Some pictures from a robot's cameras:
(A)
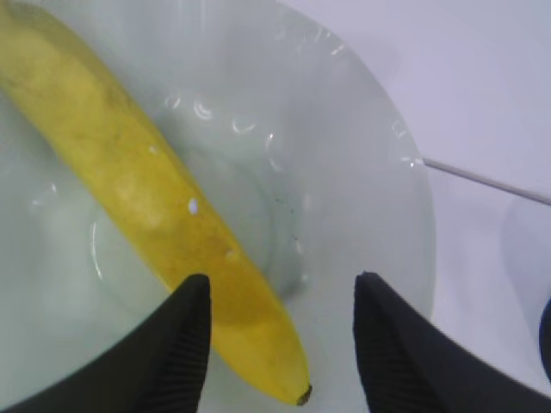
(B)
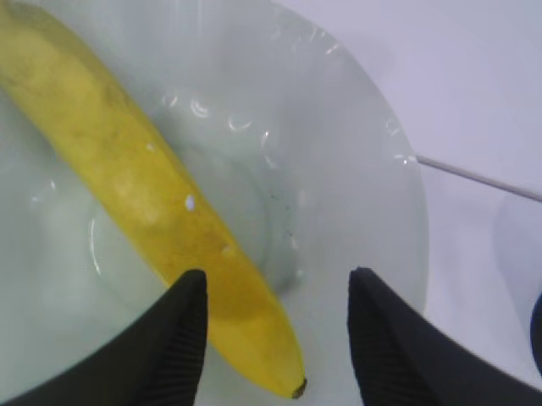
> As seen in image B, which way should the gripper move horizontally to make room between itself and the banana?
right
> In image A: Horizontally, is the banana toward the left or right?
left
